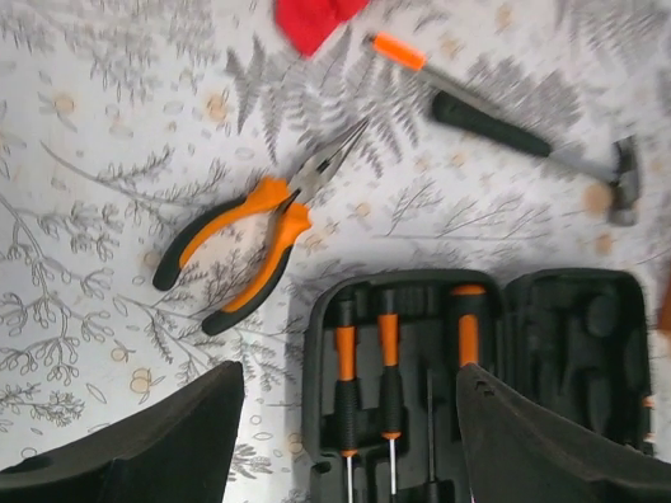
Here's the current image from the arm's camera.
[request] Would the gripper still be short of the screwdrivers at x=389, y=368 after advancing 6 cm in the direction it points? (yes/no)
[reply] Yes
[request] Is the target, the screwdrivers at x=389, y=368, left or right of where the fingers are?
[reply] Right
